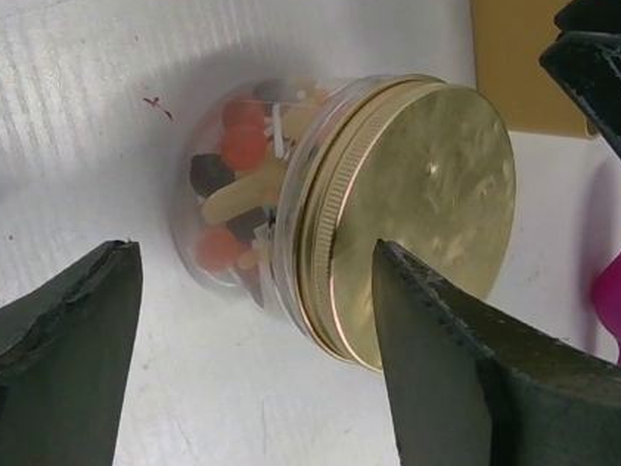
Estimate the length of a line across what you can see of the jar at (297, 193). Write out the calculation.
Physical size ~ 10.2 cm
Edge pixels: (184, 161), (503, 252)
Size in the image = sqrt((503 - 184)**2 + (252 - 161)**2) = 332 px
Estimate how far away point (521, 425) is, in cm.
6.2
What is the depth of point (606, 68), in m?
0.180
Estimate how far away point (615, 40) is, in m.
0.176
